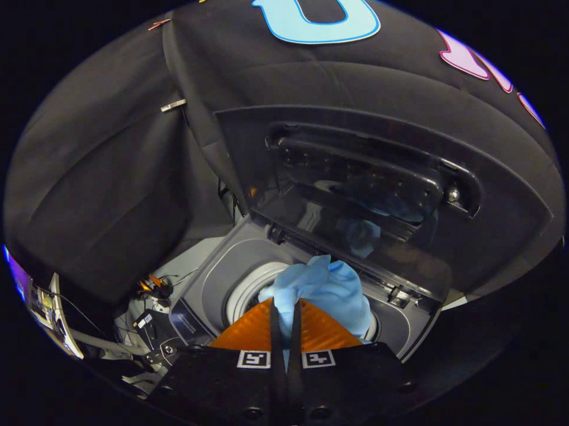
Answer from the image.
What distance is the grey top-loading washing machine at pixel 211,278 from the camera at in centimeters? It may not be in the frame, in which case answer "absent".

29.3 centimetres

